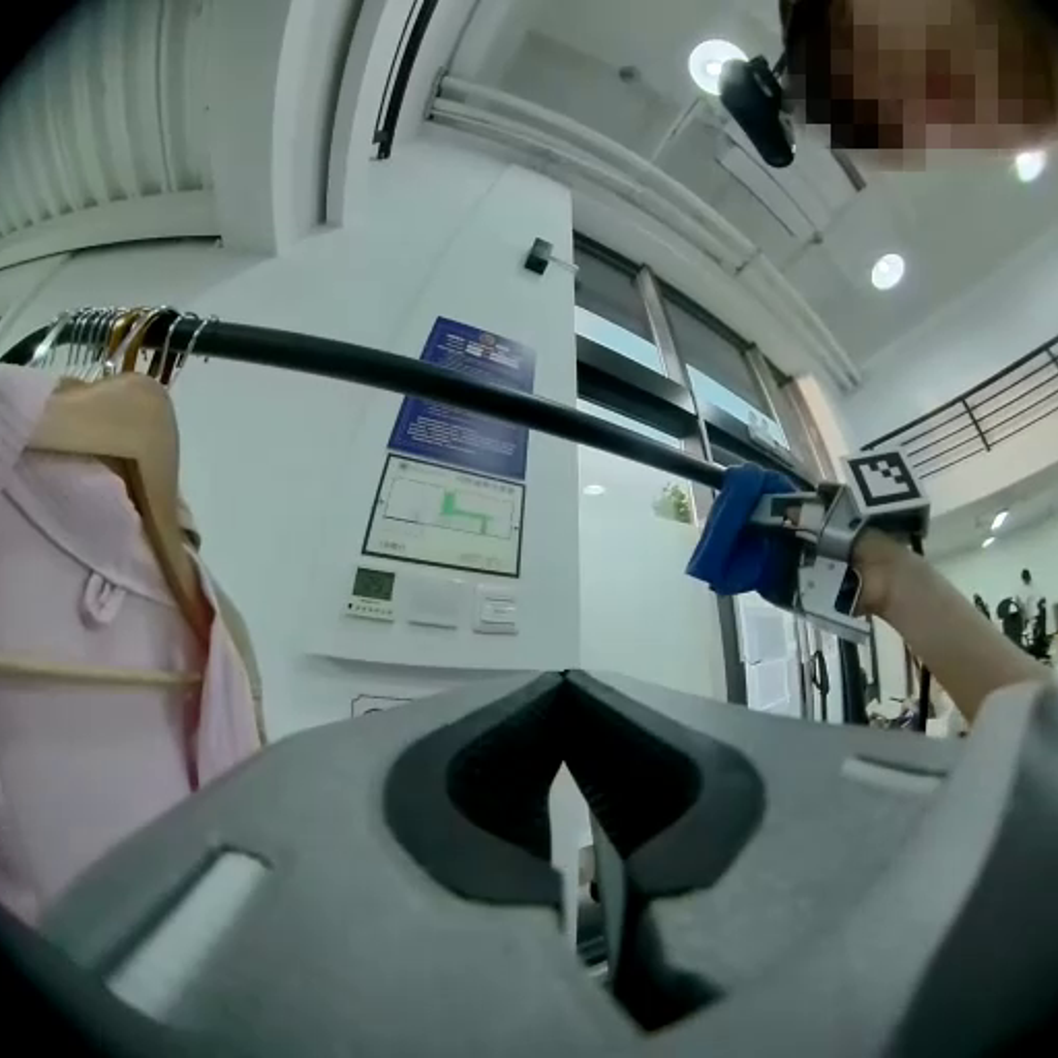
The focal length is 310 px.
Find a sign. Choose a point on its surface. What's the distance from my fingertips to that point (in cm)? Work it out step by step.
Where the fingertips would meet: pixel (584, 667), depth ≈ 11.0 cm
Sign: pixel (432, 515), depth ≈ 57.1 cm
Forward = object depth - fingertip depth = 57.1 - 11.0 = 46.1 cm
Right of the fingertips ≈ -25.7 cm
Down from the fingertips ≈ -7.1 cm
Total distance = √(forward² + right² + down²) = √(46.1² + (-25.7)² + (-7.1)²) = 53.3 cm
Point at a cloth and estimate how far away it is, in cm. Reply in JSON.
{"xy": [736, 556], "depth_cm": 27.1}
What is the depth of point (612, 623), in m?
1.016
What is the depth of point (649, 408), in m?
1.569
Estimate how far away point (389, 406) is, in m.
0.597
